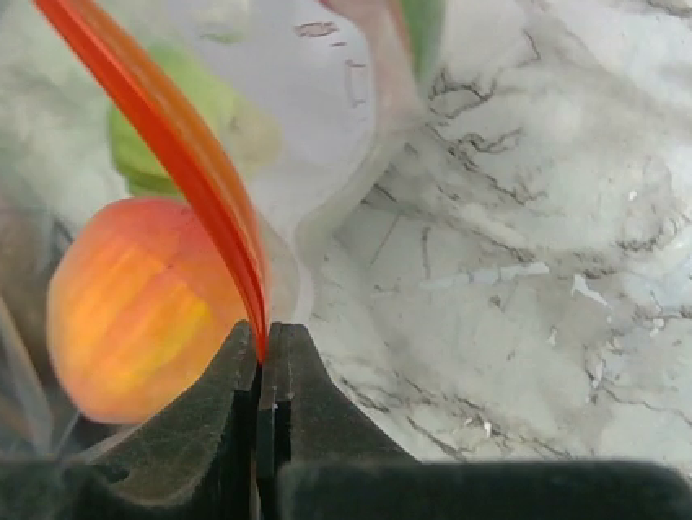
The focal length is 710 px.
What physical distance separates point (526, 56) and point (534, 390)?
155 mm

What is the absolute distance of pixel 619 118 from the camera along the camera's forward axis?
315 mm

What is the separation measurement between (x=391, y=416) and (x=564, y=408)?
0.269 ft

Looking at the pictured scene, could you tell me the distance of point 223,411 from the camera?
0.093 metres

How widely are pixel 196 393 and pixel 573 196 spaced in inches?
10.09

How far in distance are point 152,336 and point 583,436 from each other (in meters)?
0.195

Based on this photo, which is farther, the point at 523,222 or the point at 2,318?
the point at 2,318

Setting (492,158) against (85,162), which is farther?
(85,162)

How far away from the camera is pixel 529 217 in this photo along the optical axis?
329mm

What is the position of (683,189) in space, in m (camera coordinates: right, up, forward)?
(0.139, 0.029, 0.300)

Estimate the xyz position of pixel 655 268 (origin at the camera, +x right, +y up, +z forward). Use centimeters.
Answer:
(12.9, -0.3, 30.2)

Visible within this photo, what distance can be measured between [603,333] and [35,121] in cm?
41.3

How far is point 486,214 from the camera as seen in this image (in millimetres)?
339

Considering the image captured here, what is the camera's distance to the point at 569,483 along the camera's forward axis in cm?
3.5

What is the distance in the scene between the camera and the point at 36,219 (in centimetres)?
48.1

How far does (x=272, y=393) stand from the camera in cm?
10.2

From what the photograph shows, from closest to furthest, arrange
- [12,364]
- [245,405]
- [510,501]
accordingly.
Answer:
[510,501], [245,405], [12,364]

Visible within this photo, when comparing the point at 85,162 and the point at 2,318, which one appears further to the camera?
the point at 85,162

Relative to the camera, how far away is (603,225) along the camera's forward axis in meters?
0.314

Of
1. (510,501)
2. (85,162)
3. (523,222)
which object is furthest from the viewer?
(85,162)

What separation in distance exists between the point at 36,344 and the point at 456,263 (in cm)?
25.3

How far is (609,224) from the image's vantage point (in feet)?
1.025

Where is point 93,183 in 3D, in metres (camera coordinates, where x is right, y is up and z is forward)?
(-0.171, 0.052, 0.466)
